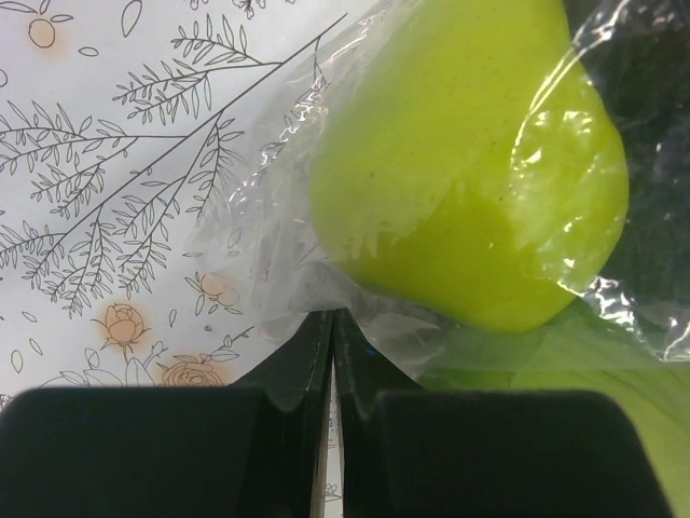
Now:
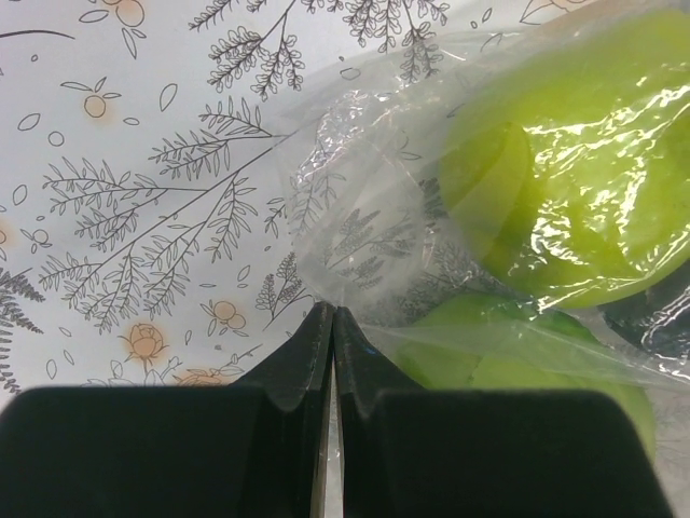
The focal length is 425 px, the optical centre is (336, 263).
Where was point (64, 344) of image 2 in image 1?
[29, 332]
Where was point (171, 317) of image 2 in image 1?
[152, 295]
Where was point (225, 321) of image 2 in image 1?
[215, 296]
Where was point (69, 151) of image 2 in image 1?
[15, 93]
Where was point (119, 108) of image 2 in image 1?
[72, 34]
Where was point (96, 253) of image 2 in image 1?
[58, 220]
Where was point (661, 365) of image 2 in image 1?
out of view
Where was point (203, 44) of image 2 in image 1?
out of view
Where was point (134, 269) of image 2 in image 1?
[104, 238]
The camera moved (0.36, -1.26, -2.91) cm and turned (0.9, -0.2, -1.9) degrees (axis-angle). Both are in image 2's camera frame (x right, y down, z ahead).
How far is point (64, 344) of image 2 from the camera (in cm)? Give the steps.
Same point in image 1: (29, 332)
Lens distortion: small
With the camera's turn undone = (29, 332) rotated by (-0.9, 0.2, 1.9) degrees = (28, 328)
Disparity in x = 28 − 64 = -36 px
Pixels from centre = 28 − 336 = -308 px
Depth = (focal length × move right − pixels from centre × move ahead) ÷ disparity = (425 × 0.36 − (-308) × (-2.91)) ÷ (-36) = (153 − 896.28) ÷ (-36) = -743.28 ÷ (-36) = 20.6 cm
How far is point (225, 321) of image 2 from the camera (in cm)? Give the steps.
Same point in image 1: (215, 296)
Lens distortion: small
With the camera's turn undone = (215, 296) rotated by (-0.9, 0.2, 1.9) degrees = (215, 299)
Disparity in y = 299 − 321 = -22 px
Pixels from centre = 299 − 263 = 36 px
Depth = (focal length × move down − pixels from centre × move ahead) ÷ disparity = (425 × (-1.26) − 36 × (-2.91)) ÷ (-22) = (-535.5 − (-104.76)) ÷ (-22) = -430.74 ÷ (-22) = 19.6 cm
